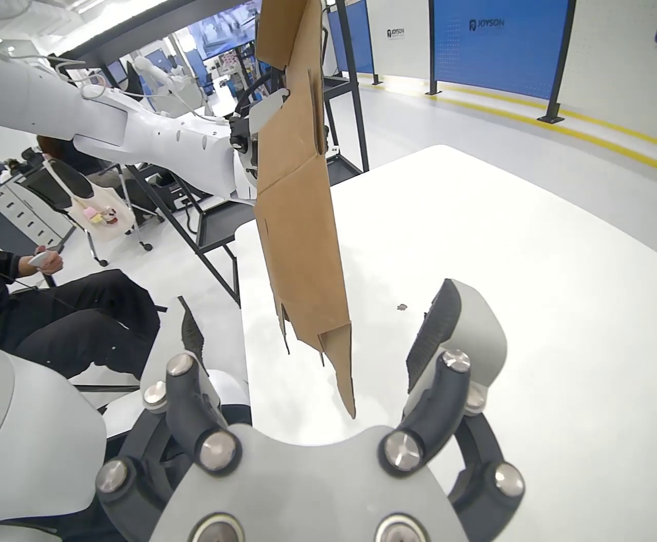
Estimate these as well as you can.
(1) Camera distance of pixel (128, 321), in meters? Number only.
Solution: 0.803
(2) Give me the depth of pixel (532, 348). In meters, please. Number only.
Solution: 0.279
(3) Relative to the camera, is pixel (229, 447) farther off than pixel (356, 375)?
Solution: no
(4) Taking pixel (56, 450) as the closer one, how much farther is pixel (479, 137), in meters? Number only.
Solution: 1.493
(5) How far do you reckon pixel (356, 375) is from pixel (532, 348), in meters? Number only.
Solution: 0.213
